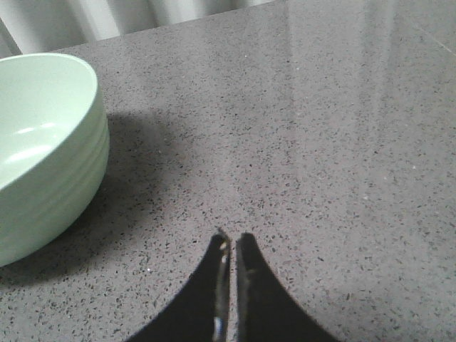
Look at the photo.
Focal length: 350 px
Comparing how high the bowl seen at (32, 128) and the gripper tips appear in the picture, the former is higher.
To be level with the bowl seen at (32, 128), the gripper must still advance 23 centimeters.
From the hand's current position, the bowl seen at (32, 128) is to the left.
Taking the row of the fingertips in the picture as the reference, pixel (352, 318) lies below it.
